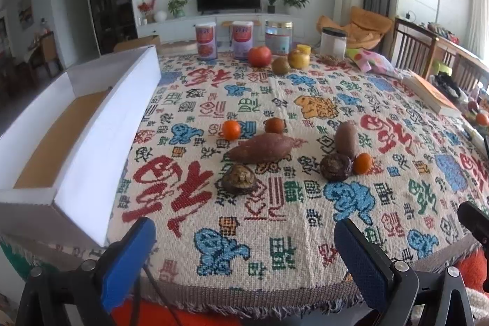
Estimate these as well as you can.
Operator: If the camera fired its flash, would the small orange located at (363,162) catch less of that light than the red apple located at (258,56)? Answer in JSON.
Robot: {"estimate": "no"}
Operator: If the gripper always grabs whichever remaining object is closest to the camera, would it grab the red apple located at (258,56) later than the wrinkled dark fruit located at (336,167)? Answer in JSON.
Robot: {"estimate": "yes"}
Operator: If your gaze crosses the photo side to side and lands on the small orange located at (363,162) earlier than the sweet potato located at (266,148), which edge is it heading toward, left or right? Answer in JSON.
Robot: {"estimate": "left"}
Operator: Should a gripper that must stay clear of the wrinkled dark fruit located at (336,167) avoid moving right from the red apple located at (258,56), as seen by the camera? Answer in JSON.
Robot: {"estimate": "yes"}
